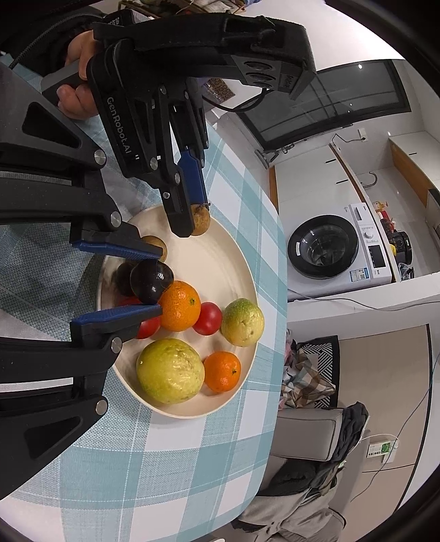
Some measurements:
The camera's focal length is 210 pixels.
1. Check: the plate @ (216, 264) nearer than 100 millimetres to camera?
Nope.
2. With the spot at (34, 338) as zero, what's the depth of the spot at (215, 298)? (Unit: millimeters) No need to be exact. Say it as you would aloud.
One hundred thirty-eight millimetres.
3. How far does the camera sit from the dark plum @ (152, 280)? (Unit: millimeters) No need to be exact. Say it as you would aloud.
One hundred fourteen millimetres.
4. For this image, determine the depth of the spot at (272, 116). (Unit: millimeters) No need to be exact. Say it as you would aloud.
One thousand six hundred twenty-six millimetres.
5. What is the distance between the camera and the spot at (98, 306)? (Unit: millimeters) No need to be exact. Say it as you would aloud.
One hundred eleven millimetres.
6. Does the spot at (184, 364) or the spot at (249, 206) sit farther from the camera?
The spot at (249, 206).
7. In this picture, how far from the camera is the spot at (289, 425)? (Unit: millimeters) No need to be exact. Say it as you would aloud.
Six hundred thirty-four millimetres.
